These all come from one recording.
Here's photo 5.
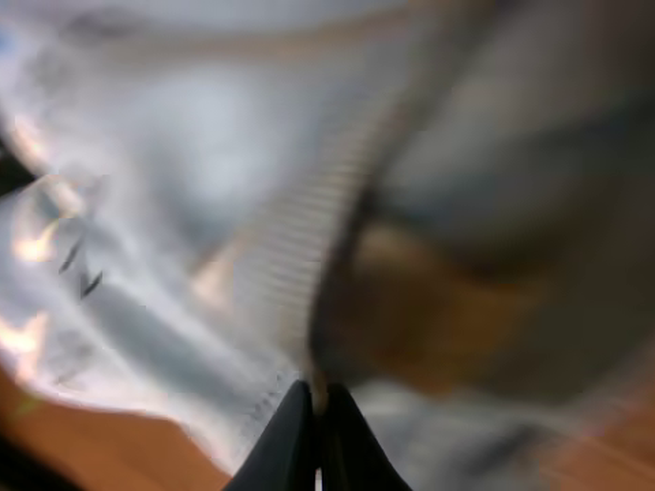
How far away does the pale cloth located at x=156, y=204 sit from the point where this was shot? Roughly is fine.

16cm.

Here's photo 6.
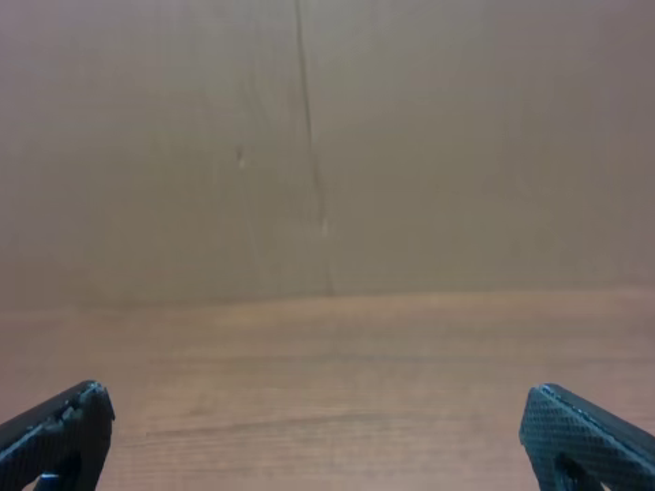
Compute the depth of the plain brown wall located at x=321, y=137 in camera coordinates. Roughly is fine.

58cm.

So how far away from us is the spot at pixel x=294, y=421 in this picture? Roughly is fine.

42cm.

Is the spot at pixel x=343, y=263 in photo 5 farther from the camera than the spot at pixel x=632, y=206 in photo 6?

Nope.

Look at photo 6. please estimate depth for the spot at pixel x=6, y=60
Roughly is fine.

60cm.

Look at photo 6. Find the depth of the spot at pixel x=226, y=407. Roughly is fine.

45cm.

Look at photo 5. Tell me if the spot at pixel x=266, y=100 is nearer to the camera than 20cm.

Yep.

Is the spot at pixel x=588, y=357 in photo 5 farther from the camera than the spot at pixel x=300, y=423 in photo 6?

Nope.

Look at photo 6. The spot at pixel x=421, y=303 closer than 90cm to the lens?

Yep.

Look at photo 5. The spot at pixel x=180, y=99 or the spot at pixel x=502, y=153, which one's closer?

The spot at pixel x=502, y=153.

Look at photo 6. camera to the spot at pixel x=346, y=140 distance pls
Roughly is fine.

58cm.

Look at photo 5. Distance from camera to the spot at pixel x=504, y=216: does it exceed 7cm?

Yep.

